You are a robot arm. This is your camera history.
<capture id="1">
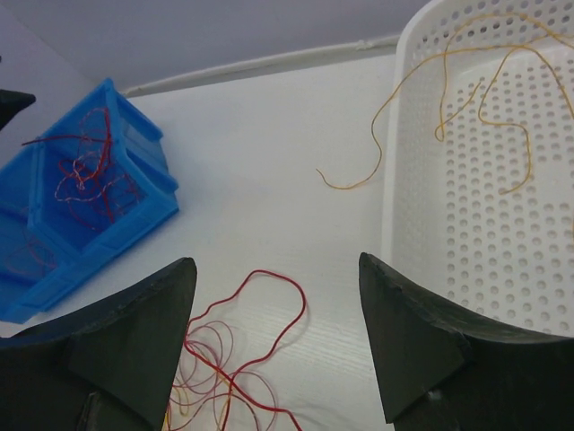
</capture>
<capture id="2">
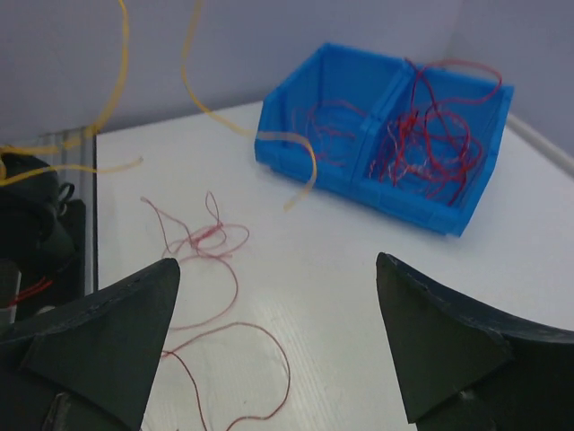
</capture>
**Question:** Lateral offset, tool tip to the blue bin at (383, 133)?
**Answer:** 13.3 cm right

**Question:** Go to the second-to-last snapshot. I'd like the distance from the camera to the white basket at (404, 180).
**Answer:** 29.1 cm

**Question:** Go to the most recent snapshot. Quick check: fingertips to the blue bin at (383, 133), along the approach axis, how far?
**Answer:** 30.9 cm

